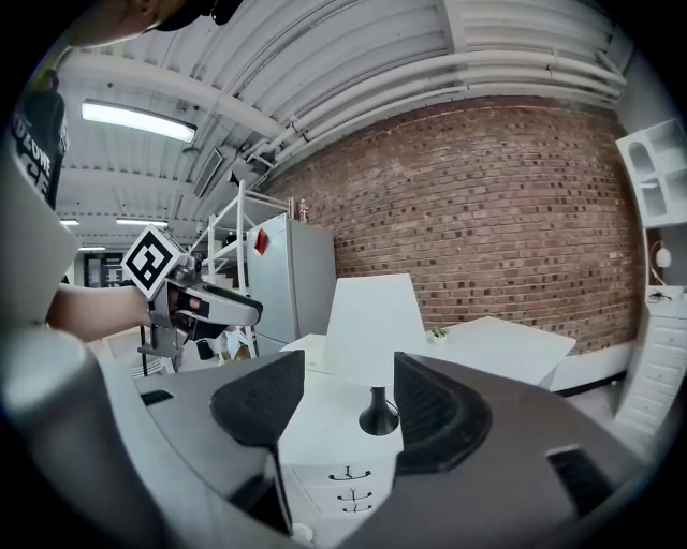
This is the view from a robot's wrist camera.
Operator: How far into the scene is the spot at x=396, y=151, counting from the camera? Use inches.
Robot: Estimated at 47.1 inches.
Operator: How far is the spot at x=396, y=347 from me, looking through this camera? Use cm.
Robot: Around 24.7 centimetres.
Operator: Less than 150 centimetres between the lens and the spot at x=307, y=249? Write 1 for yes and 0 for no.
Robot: 1
